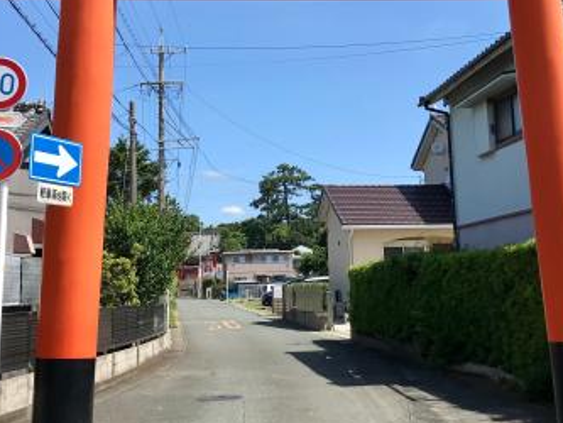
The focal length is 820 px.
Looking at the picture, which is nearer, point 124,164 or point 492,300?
point 492,300

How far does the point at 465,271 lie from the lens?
15.4m

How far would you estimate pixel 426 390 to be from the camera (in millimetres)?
14363

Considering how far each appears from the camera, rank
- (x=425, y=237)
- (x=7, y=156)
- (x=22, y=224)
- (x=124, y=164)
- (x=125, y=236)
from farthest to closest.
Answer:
(x=124, y=164) → (x=425, y=237) → (x=125, y=236) → (x=22, y=224) → (x=7, y=156)

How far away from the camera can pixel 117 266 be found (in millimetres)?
23854

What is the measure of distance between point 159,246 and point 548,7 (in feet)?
61.9

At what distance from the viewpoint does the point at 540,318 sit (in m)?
11.9

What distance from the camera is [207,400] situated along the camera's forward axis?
1346cm

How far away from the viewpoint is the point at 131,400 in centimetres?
1380

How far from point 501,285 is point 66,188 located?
8271 millimetres

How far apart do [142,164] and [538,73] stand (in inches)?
1724

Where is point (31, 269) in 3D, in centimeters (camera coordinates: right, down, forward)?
(-515, 118, 1722)

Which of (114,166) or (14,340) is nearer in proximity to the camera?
(14,340)

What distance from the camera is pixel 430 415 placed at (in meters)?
11.5

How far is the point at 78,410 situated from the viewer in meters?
8.06

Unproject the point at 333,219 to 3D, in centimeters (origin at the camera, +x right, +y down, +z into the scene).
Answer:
(233, 31, 3658)

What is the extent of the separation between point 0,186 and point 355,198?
26754 mm

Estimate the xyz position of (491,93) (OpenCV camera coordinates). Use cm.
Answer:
(471, -263, 1817)

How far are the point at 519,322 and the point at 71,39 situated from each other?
7.96m

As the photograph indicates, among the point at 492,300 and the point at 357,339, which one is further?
the point at 357,339

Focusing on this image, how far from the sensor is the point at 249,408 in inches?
483

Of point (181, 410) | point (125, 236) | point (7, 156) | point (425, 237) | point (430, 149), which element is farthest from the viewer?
point (430, 149)

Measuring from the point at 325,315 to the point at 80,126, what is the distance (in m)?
26.6
